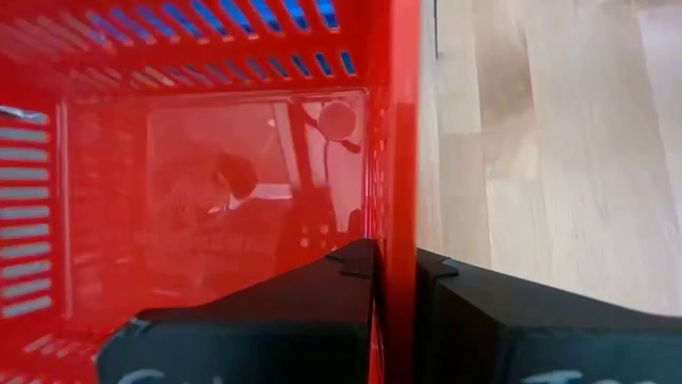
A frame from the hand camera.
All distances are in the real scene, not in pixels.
distance from the spot at (545, 21) to the spot at (612, 256) is roughly twenty-three centimetres
Between the spot at (545, 21) and the spot at (636, 139), the more distant from the lens is the spot at (545, 21).
Of the pair the spot at (612, 256) and the spot at (525, 73), the one farther out is the spot at (525, 73).
